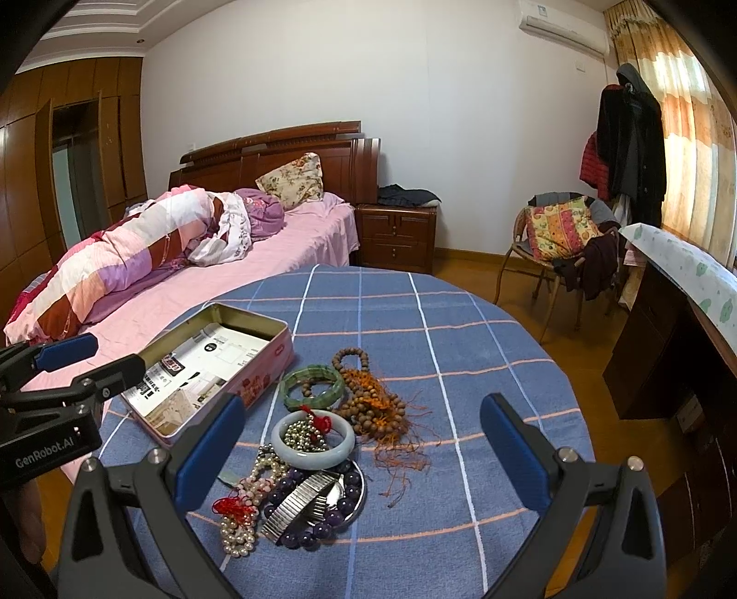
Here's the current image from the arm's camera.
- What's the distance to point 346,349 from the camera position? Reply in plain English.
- Close to 34.7 centimeters.
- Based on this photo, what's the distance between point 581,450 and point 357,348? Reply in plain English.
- Best guess: 29.1 centimeters.
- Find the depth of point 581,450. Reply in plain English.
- It's 18.7 centimeters away.
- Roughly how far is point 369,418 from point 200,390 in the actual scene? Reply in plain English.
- Somewhere around 19.7 centimeters.
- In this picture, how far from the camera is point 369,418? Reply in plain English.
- It's about 24.7 centimeters away.
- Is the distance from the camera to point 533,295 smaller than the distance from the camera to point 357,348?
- no
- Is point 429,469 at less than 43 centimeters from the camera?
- yes
